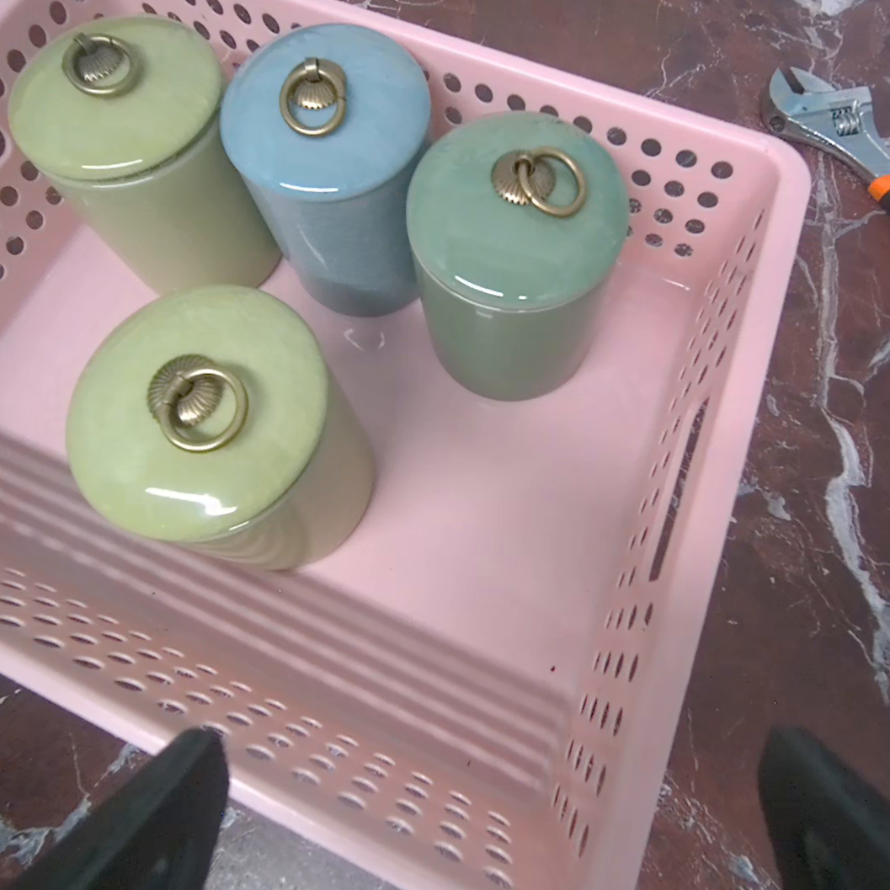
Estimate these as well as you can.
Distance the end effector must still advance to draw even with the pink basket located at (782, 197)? 16.0 centimetres
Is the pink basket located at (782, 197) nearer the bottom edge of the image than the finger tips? No
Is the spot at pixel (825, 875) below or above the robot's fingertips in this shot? Below
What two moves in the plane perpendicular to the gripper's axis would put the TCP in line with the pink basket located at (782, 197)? Right 10.5 centimetres and up 6.7 centimetres
